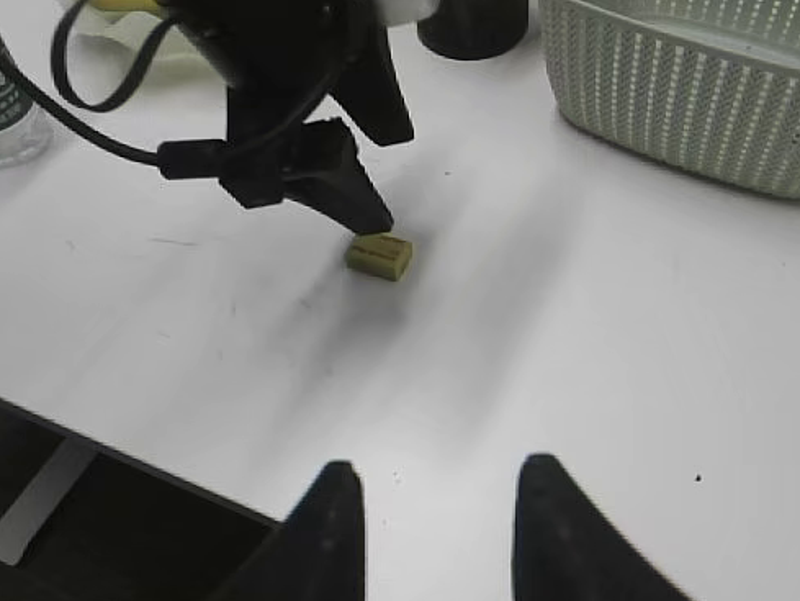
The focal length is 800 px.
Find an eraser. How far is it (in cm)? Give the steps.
Location: (383, 257)
Endpoints: (349, 244), (409, 264)
Size in pixels = √((409 - 349)² + (264 - 244)²) = 63 px
Real size ≈ 3.4 cm
Distance = focal length · real size / size in pixels = 800 · 3.4 / 63 = 43.2 cm
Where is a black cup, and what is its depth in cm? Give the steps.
Location: (470, 25)
Endpoints: (417, 27), (527, 27)
Size in pixels = 527 - 417 = 110 px
Real size ≈ 7.1 cm
Distance = focal length · real size / size in pixels = 800 · 7.1 / 110 = 51.6 cm
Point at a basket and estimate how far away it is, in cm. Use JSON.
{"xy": [709, 74], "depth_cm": 38.8}
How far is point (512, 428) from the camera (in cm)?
37.3
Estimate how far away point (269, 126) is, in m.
0.296
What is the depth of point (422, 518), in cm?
35.2
